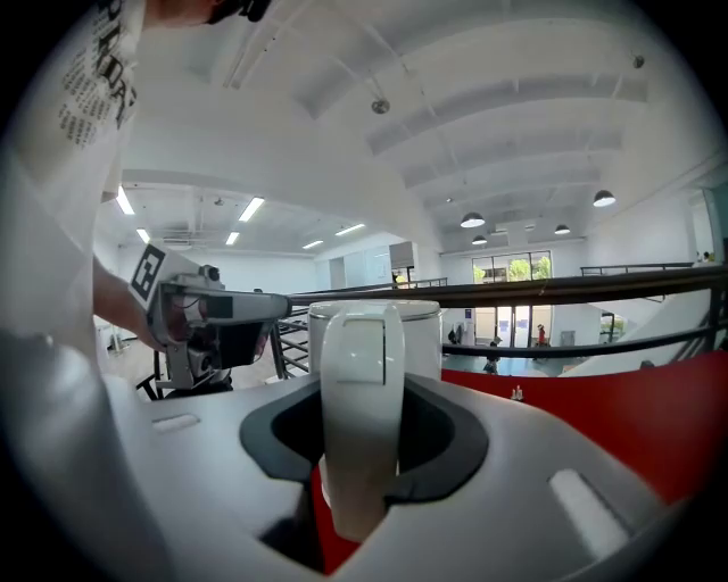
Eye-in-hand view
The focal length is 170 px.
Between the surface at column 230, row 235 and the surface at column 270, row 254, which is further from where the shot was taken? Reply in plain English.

It would be the surface at column 270, row 254.

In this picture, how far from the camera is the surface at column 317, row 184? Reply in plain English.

The surface at column 317, row 184 sits about 2.05 meters away.

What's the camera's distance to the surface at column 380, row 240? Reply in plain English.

Somewhere near 5.76 meters.

